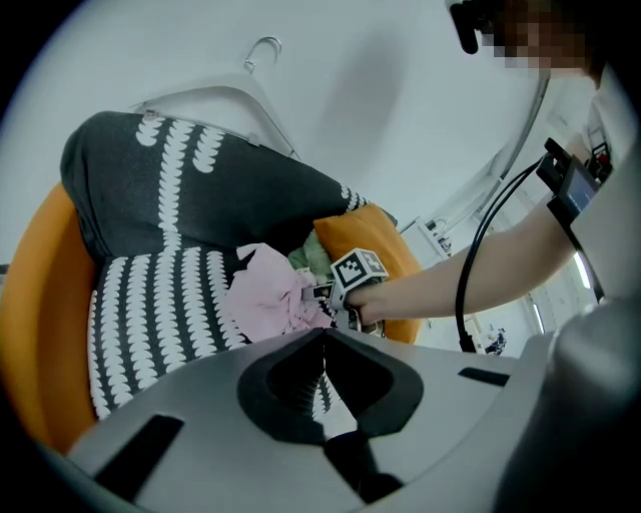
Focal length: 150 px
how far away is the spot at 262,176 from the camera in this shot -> 33.7 cm
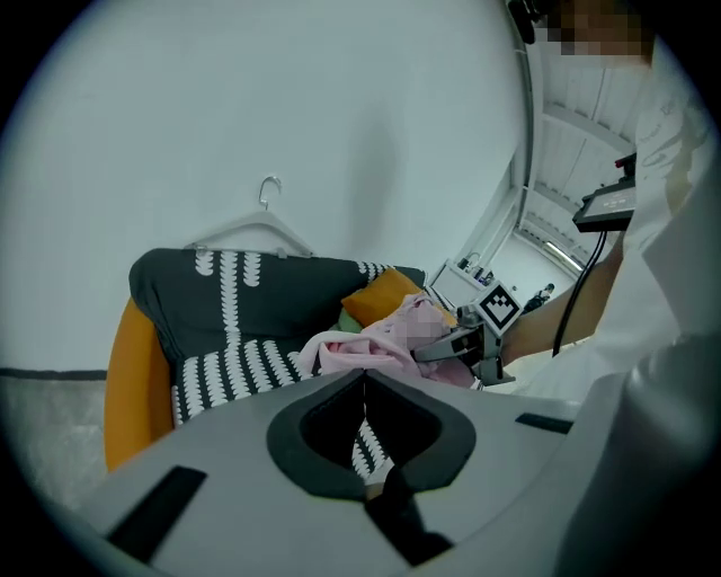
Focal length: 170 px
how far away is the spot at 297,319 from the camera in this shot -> 60.1 cm
